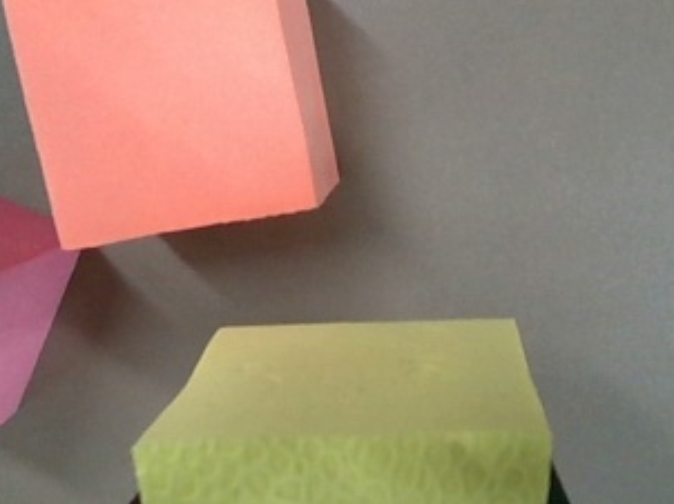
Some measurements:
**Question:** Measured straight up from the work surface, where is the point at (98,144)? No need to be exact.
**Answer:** around 0.06 meters

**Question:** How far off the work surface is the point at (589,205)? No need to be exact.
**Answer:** around 0.00 meters

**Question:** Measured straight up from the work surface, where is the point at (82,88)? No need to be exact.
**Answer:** around 0.06 meters

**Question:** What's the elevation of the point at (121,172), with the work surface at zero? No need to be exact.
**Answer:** around 0.06 meters

